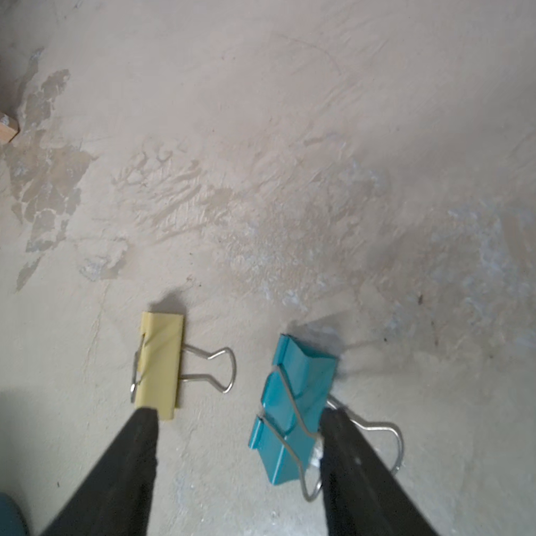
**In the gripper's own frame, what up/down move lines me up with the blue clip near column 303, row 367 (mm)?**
down 29 mm

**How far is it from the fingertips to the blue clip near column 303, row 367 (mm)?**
63 mm

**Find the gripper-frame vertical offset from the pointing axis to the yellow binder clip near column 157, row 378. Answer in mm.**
down 61 mm

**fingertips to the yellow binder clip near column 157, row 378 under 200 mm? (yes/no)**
yes

